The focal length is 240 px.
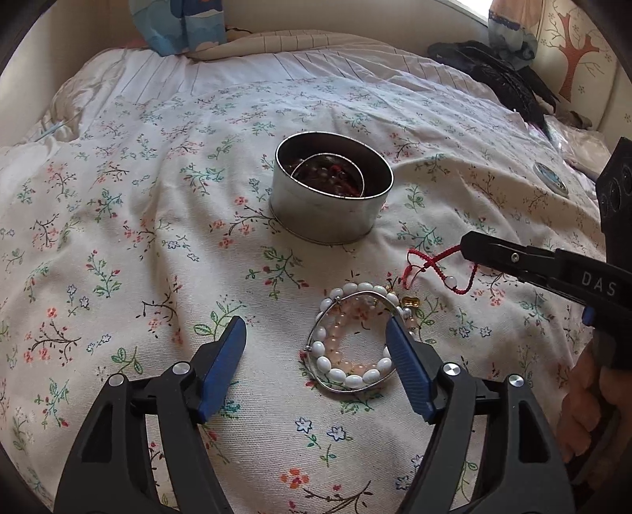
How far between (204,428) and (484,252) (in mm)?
181

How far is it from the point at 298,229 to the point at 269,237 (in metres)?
0.025

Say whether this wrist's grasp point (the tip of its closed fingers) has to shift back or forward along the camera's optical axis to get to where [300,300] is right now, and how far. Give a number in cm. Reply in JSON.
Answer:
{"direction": "forward", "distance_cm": 2.6}

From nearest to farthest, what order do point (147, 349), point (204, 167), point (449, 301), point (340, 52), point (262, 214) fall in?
point (147, 349) → point (449, 301) → point (262, 214) → point (204, 167) → point (340, 52)

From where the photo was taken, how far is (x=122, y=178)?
8.06 inches

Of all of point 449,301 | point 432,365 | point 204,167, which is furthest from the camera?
point 204,167

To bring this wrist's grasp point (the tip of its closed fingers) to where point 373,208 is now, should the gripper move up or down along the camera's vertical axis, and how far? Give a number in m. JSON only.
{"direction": "up", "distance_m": 0.072}

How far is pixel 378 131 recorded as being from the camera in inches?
11.09

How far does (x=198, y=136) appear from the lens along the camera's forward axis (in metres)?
0.258

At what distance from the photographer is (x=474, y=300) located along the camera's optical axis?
163 millimetres

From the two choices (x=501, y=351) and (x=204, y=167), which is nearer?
(x=501, y=351)

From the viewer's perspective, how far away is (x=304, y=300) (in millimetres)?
157

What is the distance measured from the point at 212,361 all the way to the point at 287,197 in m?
0.126

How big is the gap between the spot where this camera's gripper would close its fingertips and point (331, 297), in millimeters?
31

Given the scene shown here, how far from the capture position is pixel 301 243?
191 mm

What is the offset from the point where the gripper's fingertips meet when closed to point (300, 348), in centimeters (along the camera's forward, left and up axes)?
(1.0, 0.8, -2.0)

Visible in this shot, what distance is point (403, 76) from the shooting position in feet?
1.652

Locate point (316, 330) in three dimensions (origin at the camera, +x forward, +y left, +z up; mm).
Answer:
(146, -1, -45)

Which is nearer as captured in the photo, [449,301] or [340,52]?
[449,301]

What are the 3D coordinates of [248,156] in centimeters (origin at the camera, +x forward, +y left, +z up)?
(23.4, 6.9, 10.6)

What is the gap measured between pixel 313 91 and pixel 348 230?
0.373 meters

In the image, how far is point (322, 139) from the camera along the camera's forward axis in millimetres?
213

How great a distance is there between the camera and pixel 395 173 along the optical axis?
0.806 ft

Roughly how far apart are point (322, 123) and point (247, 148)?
10.8cm

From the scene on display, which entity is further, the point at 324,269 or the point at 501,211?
the point at 501,211

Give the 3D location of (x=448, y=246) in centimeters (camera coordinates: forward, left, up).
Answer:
(19.9, -12.3, 1.1)

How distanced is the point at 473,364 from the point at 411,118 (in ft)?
1.096
